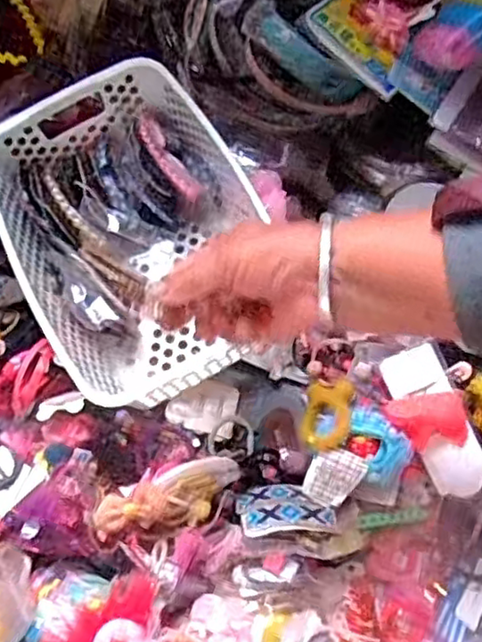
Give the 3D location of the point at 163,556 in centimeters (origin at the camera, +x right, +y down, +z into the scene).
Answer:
(-6.0, 18.4, 52.3)

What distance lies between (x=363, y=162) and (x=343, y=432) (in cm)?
27.3

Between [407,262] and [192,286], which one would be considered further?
[192,286]

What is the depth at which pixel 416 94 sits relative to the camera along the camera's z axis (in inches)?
24.12

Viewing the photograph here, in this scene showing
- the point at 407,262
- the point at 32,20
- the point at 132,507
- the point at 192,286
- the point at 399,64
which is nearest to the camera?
the point at 407,262

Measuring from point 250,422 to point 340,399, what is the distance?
92 mm

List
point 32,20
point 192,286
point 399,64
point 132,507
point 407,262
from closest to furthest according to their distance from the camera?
point 407,262 < point 192,286 < point 132,507 < point 399,64 < point 32,20

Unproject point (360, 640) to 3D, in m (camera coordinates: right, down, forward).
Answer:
(0.089, 0.238, 0.490)

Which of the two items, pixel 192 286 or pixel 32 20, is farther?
pixel 32 20

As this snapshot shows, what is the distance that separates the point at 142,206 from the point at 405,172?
0.842 ft

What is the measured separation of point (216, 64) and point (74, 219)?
20.1 cm

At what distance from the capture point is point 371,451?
569 millimetres

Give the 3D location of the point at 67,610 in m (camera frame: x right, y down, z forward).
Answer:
(-0.118, 0.198, 0.458)

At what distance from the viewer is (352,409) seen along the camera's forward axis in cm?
58.0

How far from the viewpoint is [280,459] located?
0.600 meters

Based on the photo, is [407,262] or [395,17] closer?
[407,262]

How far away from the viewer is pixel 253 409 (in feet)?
2.067

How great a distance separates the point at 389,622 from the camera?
0.494 m

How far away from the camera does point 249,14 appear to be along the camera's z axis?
0.571m

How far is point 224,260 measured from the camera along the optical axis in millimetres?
398

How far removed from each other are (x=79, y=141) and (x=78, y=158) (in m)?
0.022

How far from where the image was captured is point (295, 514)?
53.4 cm

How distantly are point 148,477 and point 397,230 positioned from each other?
294mm
